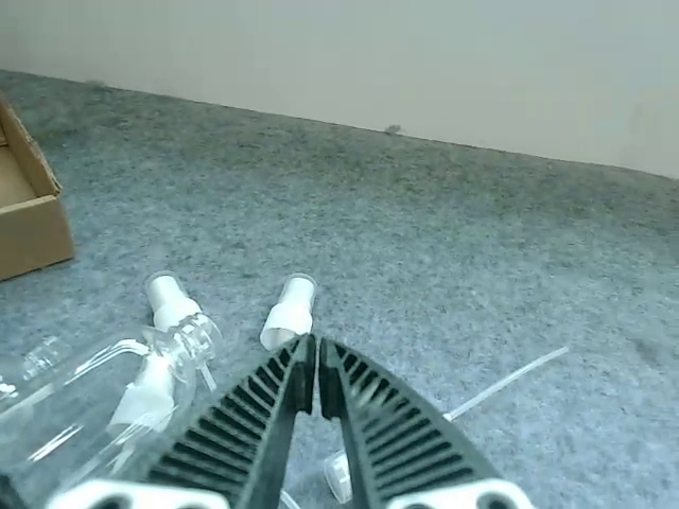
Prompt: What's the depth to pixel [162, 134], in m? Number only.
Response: 0.381

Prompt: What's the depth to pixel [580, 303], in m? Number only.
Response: 0.290

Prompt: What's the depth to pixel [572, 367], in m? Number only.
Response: 0.252

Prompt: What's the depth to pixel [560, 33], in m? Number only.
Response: 0.367

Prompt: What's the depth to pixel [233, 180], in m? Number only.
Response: 0.345

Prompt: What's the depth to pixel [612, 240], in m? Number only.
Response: 0.346

